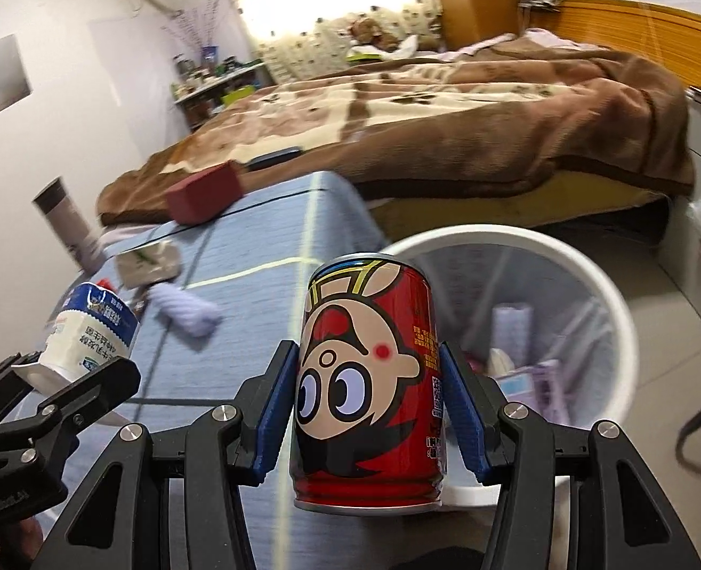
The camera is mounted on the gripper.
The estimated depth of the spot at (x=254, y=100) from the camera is 56.3 inches.
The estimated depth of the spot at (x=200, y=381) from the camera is 9.9 inches.
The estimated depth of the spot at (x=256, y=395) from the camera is 3.5 inches.
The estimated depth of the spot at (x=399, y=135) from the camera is 24.2 inches.
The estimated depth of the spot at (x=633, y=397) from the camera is 5.4 inches.
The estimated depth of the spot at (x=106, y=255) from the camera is 21.0 inches.
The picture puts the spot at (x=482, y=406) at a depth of 3.1 inches.
